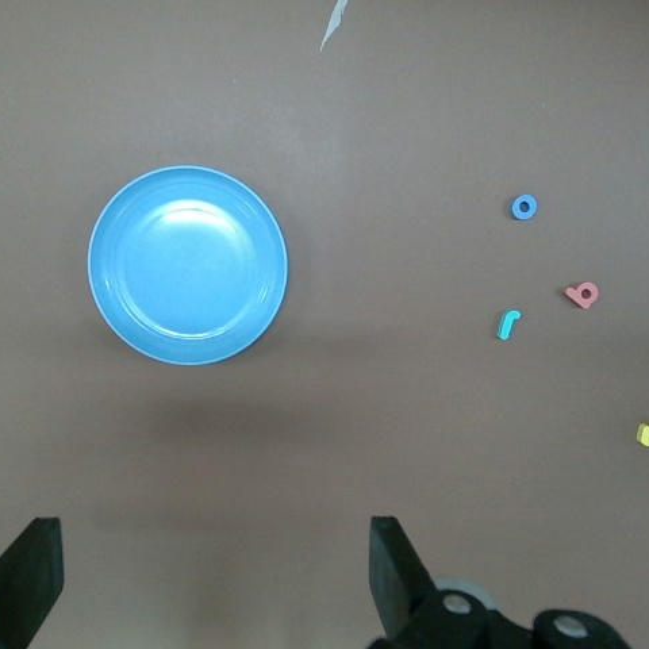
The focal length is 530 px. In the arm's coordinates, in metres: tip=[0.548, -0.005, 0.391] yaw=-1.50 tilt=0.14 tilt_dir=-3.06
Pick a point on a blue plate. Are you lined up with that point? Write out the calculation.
Blue plate: at (189, 267)
Where the gripper would land: (239, 307)
Offset right in the picture ~ -0.050 m
Offset up in the picture ~ 0.042 m
Picture right, in the arm's axes = (cos(yaw), sin(yaw)) = (cos(-1.50), sin(-1.50)) = (0.071, -0.997)
Picture up, in the arm's axes = (-sin(yaw), cos(yaw)) = (0.997, 0.071)
Move = offset right * picture right + offset up * picture up = -0.050 * (0.071, -0.997) + 0.042 * (0.997, 0.071) = (0.038, 0.053) m
Goal = tip + move = (0.548, -0.005) + (0.038, 0.053) = (0.586, 0.048) m
Distance to move = sqrt(0.038**2 + 0.053**2) = 0.065 m
Lined up (within 0.02 m)? 0.065 >= 0.02, so no
